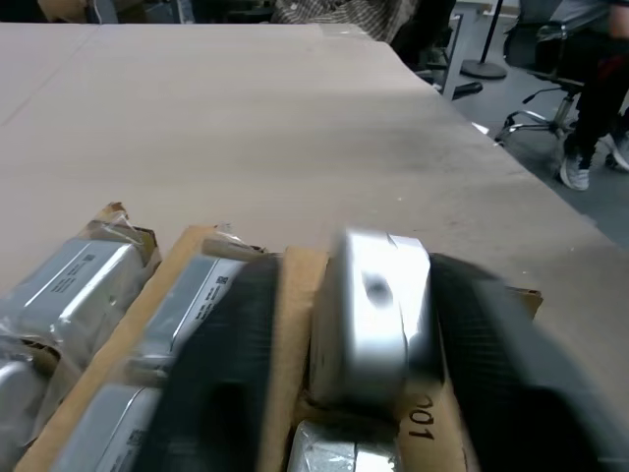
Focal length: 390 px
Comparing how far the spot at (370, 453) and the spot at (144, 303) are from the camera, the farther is the spot at (144, 303).
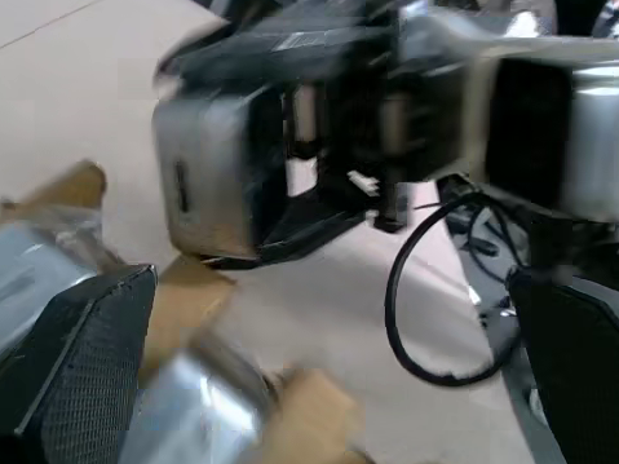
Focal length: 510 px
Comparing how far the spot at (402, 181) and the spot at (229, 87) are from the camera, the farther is the spot at (402, 181).
